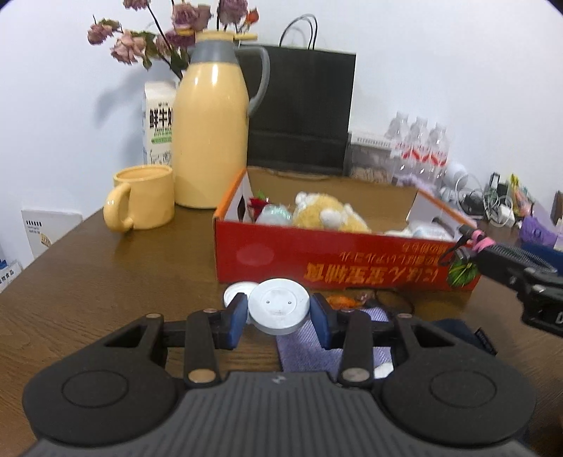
Depth reading at point (397, 73)? (Unit: cm) Roughly is fine.
Answer:
Looks like 54 centimetres.
Which one is more distant from the lens: point (206, 138) or point (95, 136)?
Answer:
Point (95, 136) is the farther one.
I'm wondering how far point (72, 242) is from point (403, 105). (Unit: cm) Roughly is fine.
Answer:
I get 77 centimetres.
Find the depth of point (236, 285). (Unit: cm) Roughly is fine.
Answer:
About 23 centimetres.
From this vantage point, how far off is point (132, 287)? (Unit: cm) Roughly is fine.
Answer:
Estimated at 23 centimetres.
how far away is point (95, 136) from point (397, 73)
(Unit: cm) Roughly is fine.
Answer:
I get 88 centimetres.
Give me the depth of point (403, 105). (Unit: cm) Roughly is fine.
Answer:
I'd estimate 58 centimetres.
depth of point (72, 242)
(Unit: cm) Roughly is fine.
Answer:
Roughly 29 centimetres from the viewpoint.
